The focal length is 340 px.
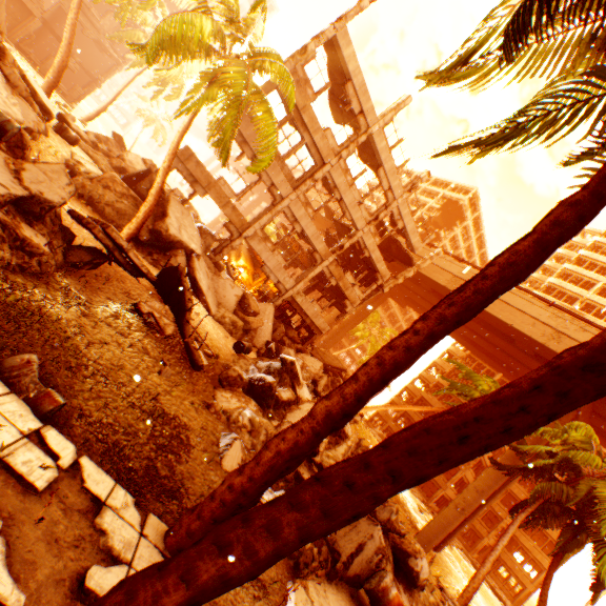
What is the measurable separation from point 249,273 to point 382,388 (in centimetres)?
2978

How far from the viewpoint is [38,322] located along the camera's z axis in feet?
19.7

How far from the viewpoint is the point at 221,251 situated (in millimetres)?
18237

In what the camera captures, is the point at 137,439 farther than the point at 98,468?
Yes

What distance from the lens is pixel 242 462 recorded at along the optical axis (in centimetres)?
743

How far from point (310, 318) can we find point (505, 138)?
21.0m

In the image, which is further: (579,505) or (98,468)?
(579,505)

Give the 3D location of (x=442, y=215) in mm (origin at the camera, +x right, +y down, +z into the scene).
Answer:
(29145, -18366, 69403)

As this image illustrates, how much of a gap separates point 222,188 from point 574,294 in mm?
48168

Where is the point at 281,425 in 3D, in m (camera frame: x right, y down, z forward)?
(-0.61, 3.53, 9.72)

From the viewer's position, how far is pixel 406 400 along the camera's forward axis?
51.1 metres

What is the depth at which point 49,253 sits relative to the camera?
7356 mm

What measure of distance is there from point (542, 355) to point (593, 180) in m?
29.1

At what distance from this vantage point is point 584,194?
3.24 meters

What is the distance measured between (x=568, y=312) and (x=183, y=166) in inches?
1143

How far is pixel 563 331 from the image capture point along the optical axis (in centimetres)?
2494

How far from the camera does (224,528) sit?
5.15 feet

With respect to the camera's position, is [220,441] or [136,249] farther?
[136,249]

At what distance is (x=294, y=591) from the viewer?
5.71 meters

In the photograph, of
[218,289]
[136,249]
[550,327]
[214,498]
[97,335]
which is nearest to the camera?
[214,498]

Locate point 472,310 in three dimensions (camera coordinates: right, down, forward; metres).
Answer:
(1.79, 0.08, 3.48)

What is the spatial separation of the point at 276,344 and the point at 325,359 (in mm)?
9462

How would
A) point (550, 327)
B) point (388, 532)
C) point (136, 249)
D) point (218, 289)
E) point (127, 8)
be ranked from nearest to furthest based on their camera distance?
1. point (388, 532)
2. point (136, 249)
3. point (218, 289)
4. point (127, 8)
5. point (550, 327)
